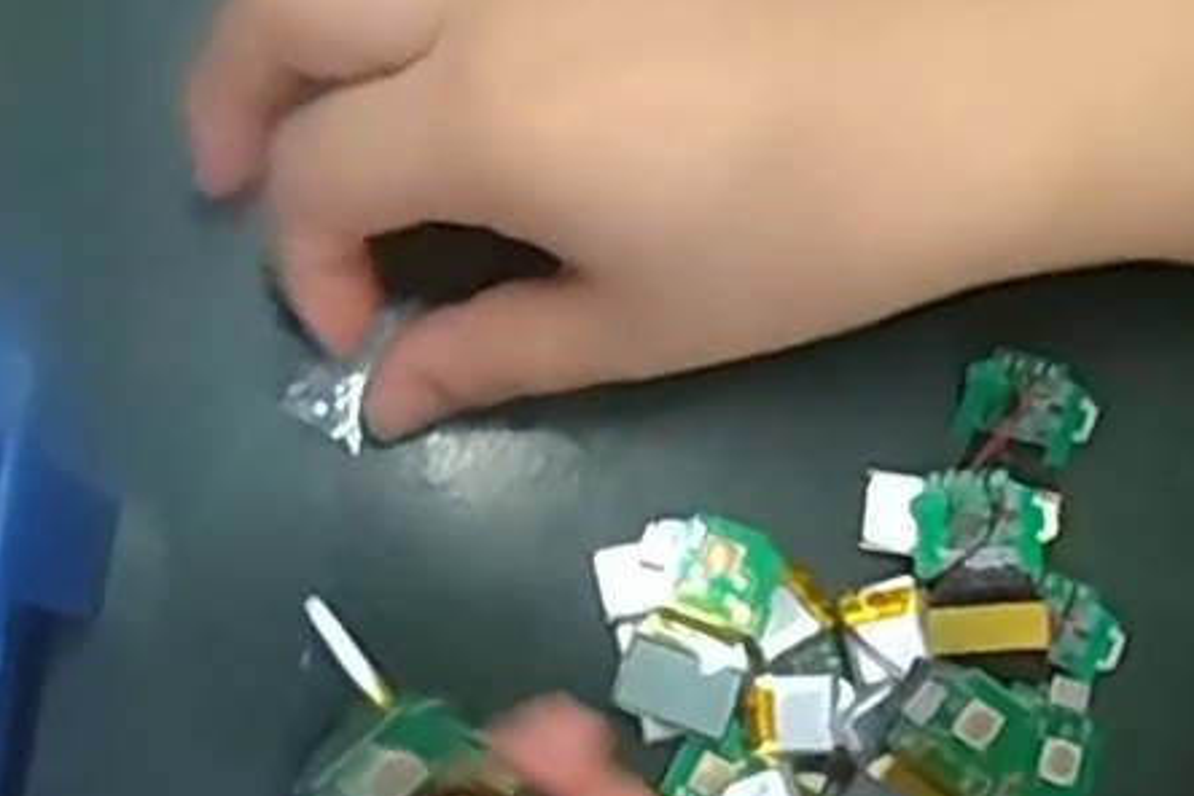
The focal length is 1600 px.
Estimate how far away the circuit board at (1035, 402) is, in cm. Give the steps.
Edge pixels: (955, 409), (1099, 409)
Physical size: about 2.7 cm
Apparent size = 1099 - 955 = 144 px
Distance = focal length * physical size / apparent size = 1600 * 2.7 / 144 = 30.0 cm
